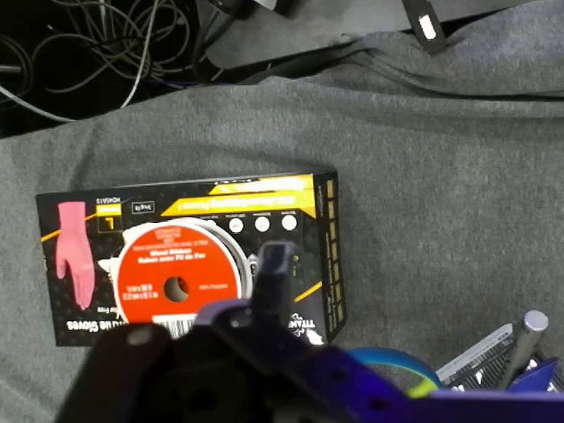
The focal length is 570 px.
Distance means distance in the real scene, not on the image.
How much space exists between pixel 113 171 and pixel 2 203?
0.12 meters

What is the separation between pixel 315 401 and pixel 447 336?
388 mm

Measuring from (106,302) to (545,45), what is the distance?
39.6 centimetres

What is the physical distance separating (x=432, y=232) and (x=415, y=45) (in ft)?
0.48

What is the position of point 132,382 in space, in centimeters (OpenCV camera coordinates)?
(-2.5, 2.8, 9.8)

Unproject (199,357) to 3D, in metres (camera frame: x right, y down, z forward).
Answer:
(-0.016, 0.029, 0.114)

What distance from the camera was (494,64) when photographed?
0.40m

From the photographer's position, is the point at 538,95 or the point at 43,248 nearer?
the point at 538,95

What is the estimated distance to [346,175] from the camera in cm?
45.9

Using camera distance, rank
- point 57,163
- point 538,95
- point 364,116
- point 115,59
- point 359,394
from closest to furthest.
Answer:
1. point 359,394
2. point 538,95
3. point 364,116
4. point 57,163
5. point 115,59

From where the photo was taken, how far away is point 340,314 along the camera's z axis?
0.45 metres

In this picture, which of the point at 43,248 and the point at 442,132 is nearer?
the point at 442,132

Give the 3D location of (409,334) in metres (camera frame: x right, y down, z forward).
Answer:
(0.105, 0.101, 0.457)

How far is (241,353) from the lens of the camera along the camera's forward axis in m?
0.11

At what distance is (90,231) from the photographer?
480 millimetres

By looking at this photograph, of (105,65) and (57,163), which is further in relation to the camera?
(105,65)

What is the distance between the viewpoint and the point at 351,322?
47.3cm

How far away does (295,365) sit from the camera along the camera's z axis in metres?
0.09

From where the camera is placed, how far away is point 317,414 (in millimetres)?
87

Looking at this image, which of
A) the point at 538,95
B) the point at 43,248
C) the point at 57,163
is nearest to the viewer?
the point at 538,95

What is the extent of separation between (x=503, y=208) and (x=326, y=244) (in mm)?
139

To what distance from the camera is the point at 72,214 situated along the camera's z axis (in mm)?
484

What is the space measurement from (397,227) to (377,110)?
0.311 feet
